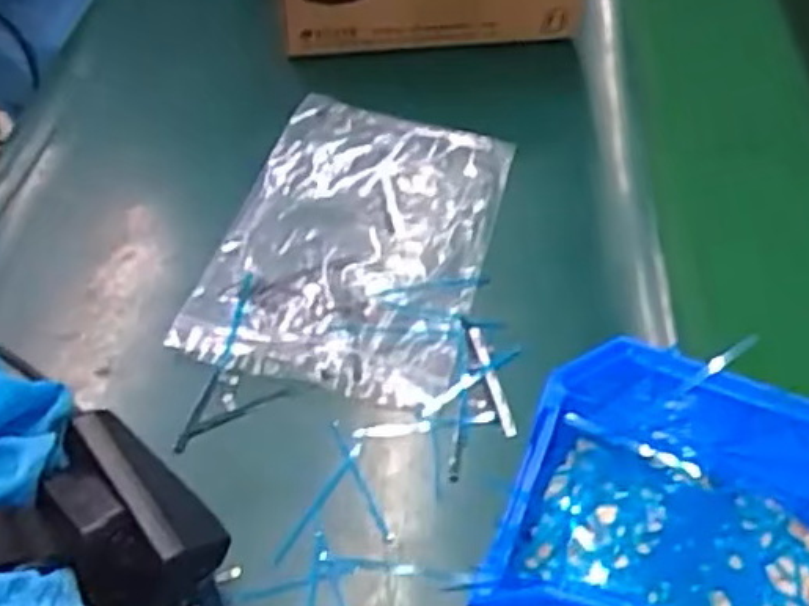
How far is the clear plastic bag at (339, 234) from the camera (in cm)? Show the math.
Edge pixels: (182, 306), (458, 377)
True size ≈ 15.0 cm
Size in pixels = sqrt((458 - 182)^2 + (377 - 306)^2) = 285 px
Focal length ≈ 900 px
Distance = focal length * true size / size in pixels = 900 * 15.0 / 285 = 47.4 cm
